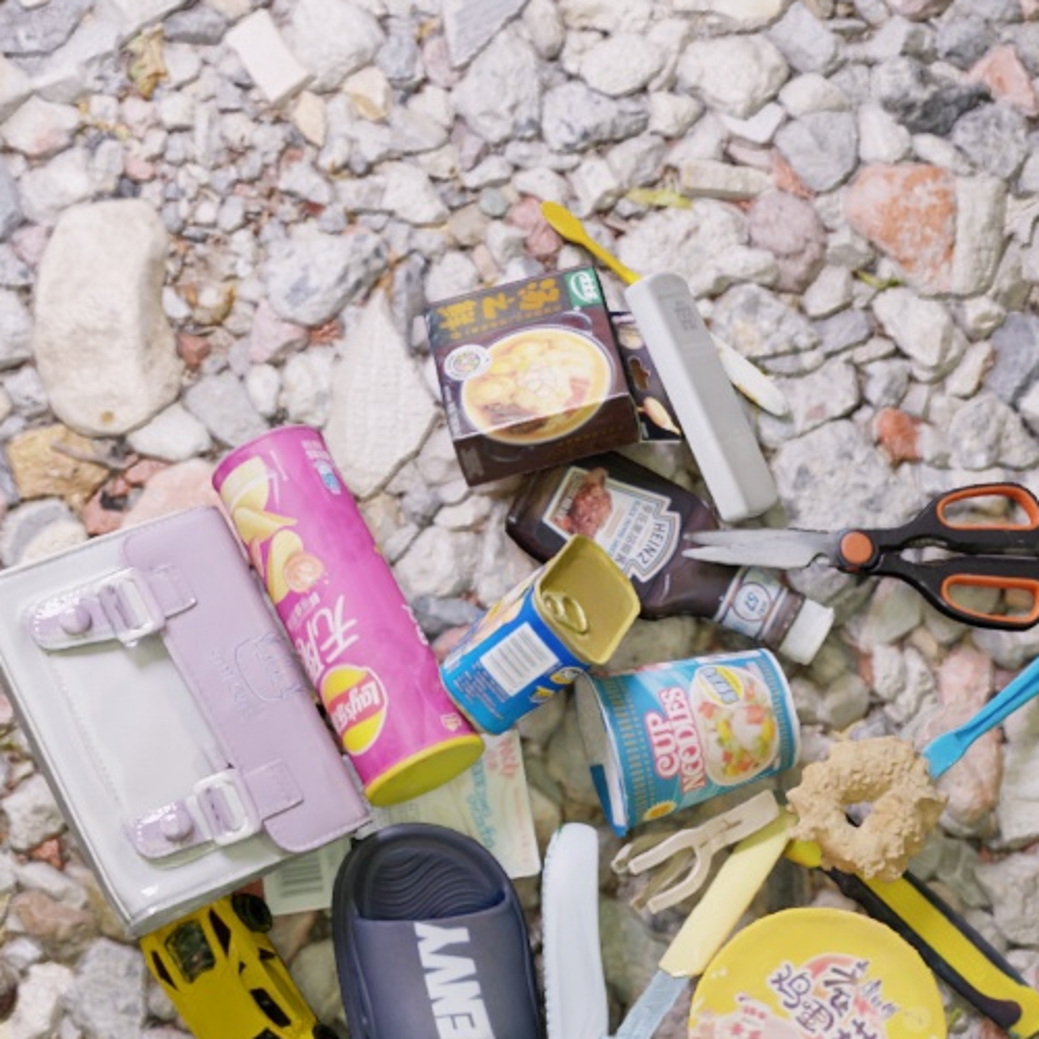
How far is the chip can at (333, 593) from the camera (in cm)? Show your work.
Edge pixels: (260, 435), (437, 788)
Actual span across the line of sight ≈ 22.0 cm
Span in pixels = √((437 − 260)² + (788 − 435)²) = 395 px
Focal length ≈ 1910 px
Depth = focal length × actual span ÷ span in pixels = 1910 × 22.0 ÷ 395 = 106.4 cm
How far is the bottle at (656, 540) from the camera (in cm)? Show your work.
Edge pixels: (527, 482), (828, 633)
Actual span across the line of sight ≈ 19.6 cm
Span in pixels = √((828 − 527)² + (633 − 482)²) = 337 px
Depth = focal length × actual span ÷ span in pixels = 1910 × 19.6 ÷ 337 = 111.1 cm
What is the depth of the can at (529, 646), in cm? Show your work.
Edge pixels: (460, 709), (621, 568)
Actual span across the line of sight ≈ 11.8 cm
Span in pixels = √((621 − 460)² + (709 − 568)²) = 214 px
Depth = focal length × actual span ÷ span in pixels = 1910 × 11.8 ÷ 214 = 105.3 cm
